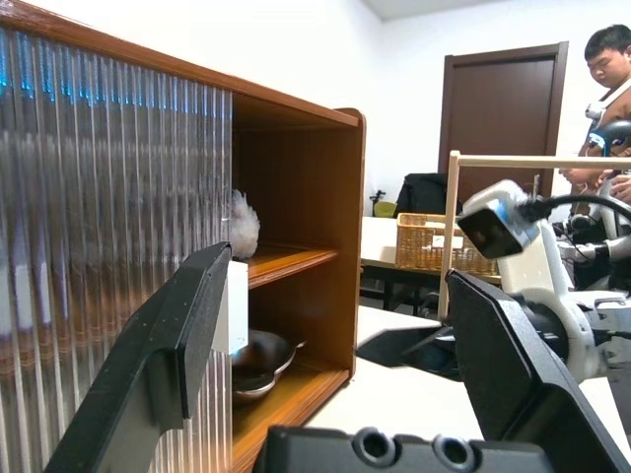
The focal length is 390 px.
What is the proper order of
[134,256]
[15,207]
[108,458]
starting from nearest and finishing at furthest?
1. [108,458]
2. [15,207]
3. [134,256]

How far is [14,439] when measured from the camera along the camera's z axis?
170mm

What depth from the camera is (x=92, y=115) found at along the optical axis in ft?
0.598

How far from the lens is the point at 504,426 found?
0.080 m

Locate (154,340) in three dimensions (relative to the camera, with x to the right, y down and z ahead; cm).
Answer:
(-3.0, 1.9, 7.1)

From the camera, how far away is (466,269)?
1.077 metres

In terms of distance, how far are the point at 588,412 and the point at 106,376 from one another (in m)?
0.085

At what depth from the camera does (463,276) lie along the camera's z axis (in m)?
0.106

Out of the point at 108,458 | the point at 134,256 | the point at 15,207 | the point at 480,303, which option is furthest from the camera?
the point at 134,256

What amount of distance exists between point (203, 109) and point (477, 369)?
8.42 inches

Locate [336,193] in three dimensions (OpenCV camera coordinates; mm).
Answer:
(24, -49, 445)

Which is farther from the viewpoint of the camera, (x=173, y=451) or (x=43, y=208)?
(x=173, y=451)

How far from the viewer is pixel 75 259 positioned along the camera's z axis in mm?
183

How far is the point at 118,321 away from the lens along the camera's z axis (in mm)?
206

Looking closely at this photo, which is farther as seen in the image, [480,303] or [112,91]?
[112,91]

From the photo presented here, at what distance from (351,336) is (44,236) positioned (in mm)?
360

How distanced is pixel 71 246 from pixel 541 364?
19.3cm

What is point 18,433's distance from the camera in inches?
6.72

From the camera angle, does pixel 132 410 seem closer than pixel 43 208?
Yes

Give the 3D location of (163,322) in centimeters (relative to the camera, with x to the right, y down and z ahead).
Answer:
(-2.9, 1.7, 7.4)

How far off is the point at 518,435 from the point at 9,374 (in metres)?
0.196

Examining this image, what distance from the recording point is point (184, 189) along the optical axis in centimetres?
23.4

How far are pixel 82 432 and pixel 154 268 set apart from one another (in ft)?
0.546
